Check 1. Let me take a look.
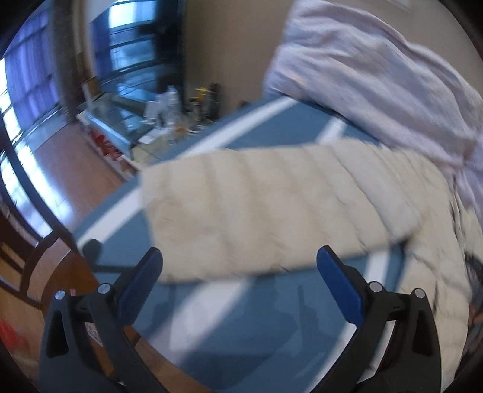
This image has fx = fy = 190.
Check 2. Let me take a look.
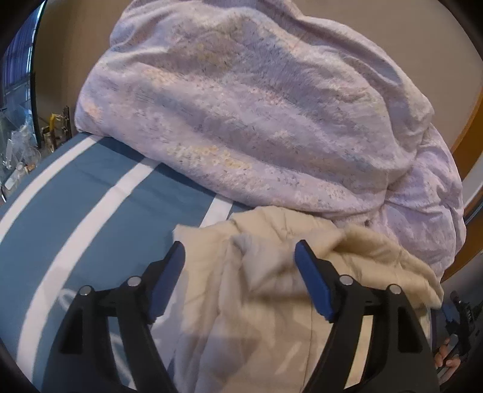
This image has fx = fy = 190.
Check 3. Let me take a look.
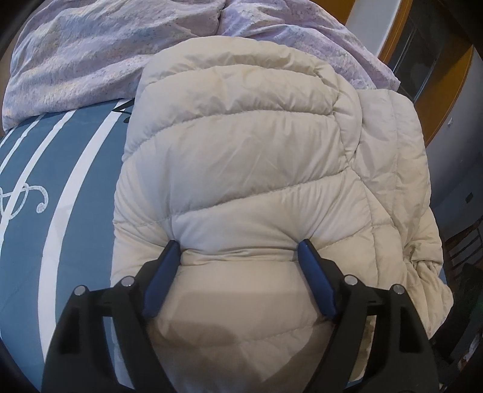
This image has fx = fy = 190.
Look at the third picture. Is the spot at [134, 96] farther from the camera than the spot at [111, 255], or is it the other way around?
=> The spot at [134, 96].
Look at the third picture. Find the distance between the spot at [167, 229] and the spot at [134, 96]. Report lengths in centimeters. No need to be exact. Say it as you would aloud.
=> Thirty-three centimetres.
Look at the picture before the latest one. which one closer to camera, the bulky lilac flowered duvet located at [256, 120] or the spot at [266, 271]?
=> The spot at [266, 271].
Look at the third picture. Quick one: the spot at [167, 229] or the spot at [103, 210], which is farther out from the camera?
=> The spot at [103, 210].
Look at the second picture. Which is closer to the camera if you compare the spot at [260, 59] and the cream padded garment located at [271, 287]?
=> The cream padded garment located at [271, 287].
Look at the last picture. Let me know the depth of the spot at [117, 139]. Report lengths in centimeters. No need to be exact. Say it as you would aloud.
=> Twenty-two centimetres.
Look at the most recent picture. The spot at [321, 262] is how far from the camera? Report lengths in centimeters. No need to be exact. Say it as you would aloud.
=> Nine centimetres.
